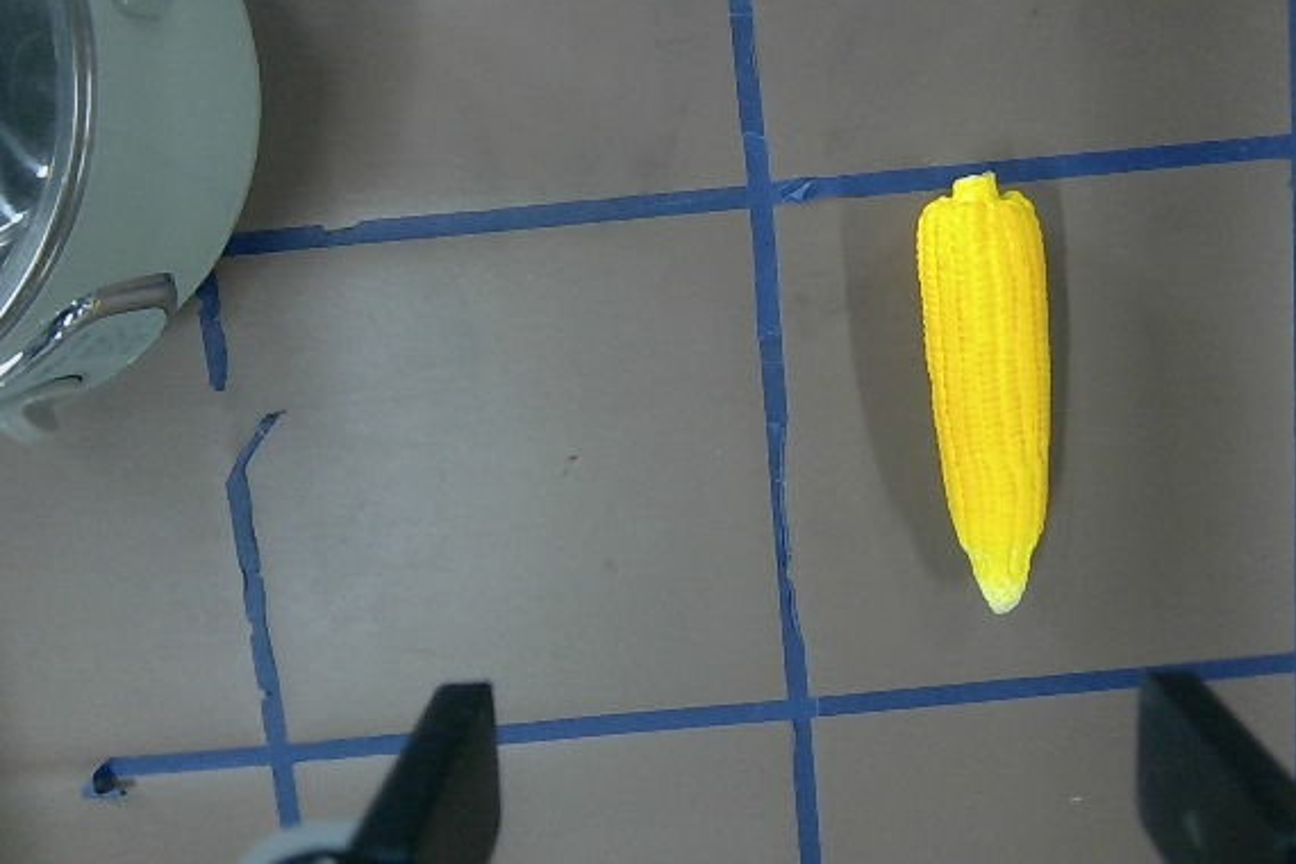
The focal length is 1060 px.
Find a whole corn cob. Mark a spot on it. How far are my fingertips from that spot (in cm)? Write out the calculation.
Where the fingertips would meet: pixel (810, 702), depth: about 16.0 cm
Whole corn cob: pixel (985, 389), depth: about 42.6 cm
Ahead = object depth - fingertip depth = 42.6 - 16.0 = 26.6 cm
Right of the fingertips: about 9.1 cm
Down from the fingertips: about -3.0 cm
Total distance = sqrt(ahead^2 + right^2 + down^2) = sqrt(26.6^2 + 9.1^2 + (-3.0)^2) = 28.3 cm
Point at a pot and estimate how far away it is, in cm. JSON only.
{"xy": [194, 114], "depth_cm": 36.8}
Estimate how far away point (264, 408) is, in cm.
47.1
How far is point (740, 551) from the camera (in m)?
0.48
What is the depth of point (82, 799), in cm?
49.9
